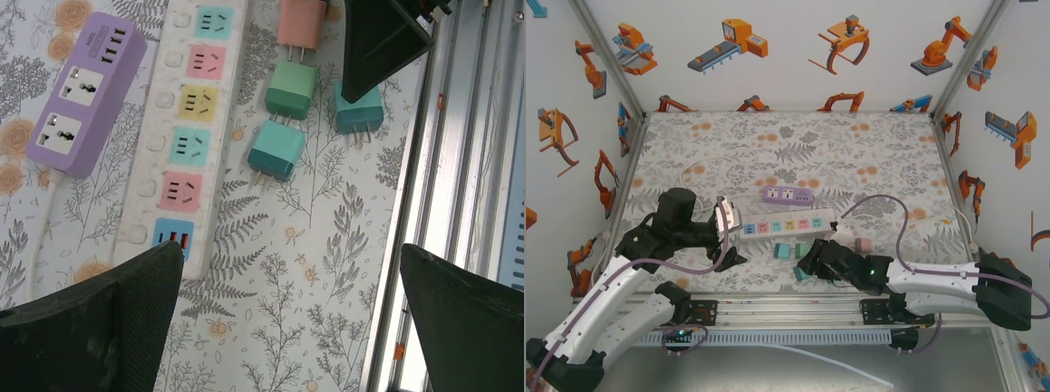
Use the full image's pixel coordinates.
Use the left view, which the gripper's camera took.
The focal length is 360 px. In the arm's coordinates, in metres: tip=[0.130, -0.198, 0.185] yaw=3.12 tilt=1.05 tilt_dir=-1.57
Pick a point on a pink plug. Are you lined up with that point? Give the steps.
Pink plug: at (304, 24)
Where the gripper would land if lowered vertically: (299, 260)
Offset right in the image: about 0.005 m
Offset up in the image: about 0.219 m
Image right, in the arm's axes = (cos(yaw), sin(yaw)) = (cos(3.12), sin(3.12)) = (-1.000, 0.022)
Image up, in the arm's axes = (-sin(yaw), cos(yaw)) = (-0.022, -1.000)
Move = offset right * image right + offset up * image up = 0.005 * (-1.000, 0.022) + 0.219 * (-0.022, -1.000) = (-0.010, -0.219) m
Target = tip + move = (0.130, -0.198) + (-0.010, -0.219) = (0.120, -0.417) m
Length of the move = sqrt((-0.010)^2 + (-0.219)^2) = 0.219 m
Lined up (within 0.02 m)? 0.219 >= 0.02, so no
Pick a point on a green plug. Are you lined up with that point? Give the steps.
Green plug: at (290, 88)
Where the gripper would land if lowered vertically: (299, 260)
Offset right in the image: about -0.007 m
Offset up in the image: about 0.157 m
Image right, in the arm's axes = (cos(yaw), sin(yaw)) = (cos(3.12), sin(3.12)) = (-1.000, 0.022)
Image up, in the arm's axes = (-sin(yaw), cos(yaw)) = (-0.022, -1.000)
Move = offset right * image right + offset up * image up = -0.007 * (-1.000, 0.022) + 0.157 * (-0.022, -1.000) = (0.004, -0.157) m
Target = tip + move = (0.130, -0.198) + (0.004, -0.157) = (0.134, -0.355) m
Length of the move = sqrt(0.004^2 + (-0.157)^2) = 0.157 m
Lined up (within 0.02 m)? 0.157 >= 0.02, so no
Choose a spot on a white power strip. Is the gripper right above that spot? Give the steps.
White power strip: at (195, 123)
Where the gripper would land if lowered vertically: (299, 260)
Offset right in the image: about -0.094 m
Offset up in the image: about 0.122 m
Image right, in the arm's axes = (cos(yaw), sin(yaw)) = (cos(3.12), sin(3.12)) = (-1.000, 0.022)
Image up, in the arm's axes = (-sin(yaw), cos(yaw)) = (-0.022, -1.000)
Move = offset right * image right + offset up * image up = -0.094 * (-1.000, 0.022) + 0.122 * (-0.022, -1.000) = (0.091, -0.124) m
Target = tip + move = (0.130, -0.198) + (0.091, -0.124) = (0.221, -0.322) m
Length of the move = sqrt(0.091^2 + (-0.124)^2) = 0.154 m
Lined up (within 0.02 m)? 0.154 >= 0.02, so no
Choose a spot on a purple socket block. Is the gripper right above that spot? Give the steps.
Purple socket block: at (77, 110)
Where the gripper would land if lowered vertically: (299, 260)
Offset right in the image: about -0.205 m
Offset up in the image: about 0.138 m
Image right, in the arm's axes = (cos(yaw), sin(yaw)) = (cos(3.12), sin(3.12)) = (-1.000, 0.022)
Image up, in the arm's axes = (-sin(yaw), cos(yaw)) = (-0.022, -1.000)
Move = offset right * image right + offset up * image up = -0.205 * (-1.000, 0.022) + 0.138 * (-0.022, -1.000) = (0.202, -0.143) m
Target = tip + move = (0.130, -0.198) + (0.202, -0.143) = (0.332, -0.341) m
Length of the move = sqrt(0.202^2 + (-0.143)^2) = 0.247 m
Lined up (within 0.02 m)? 0.247 >= 0.02, so no
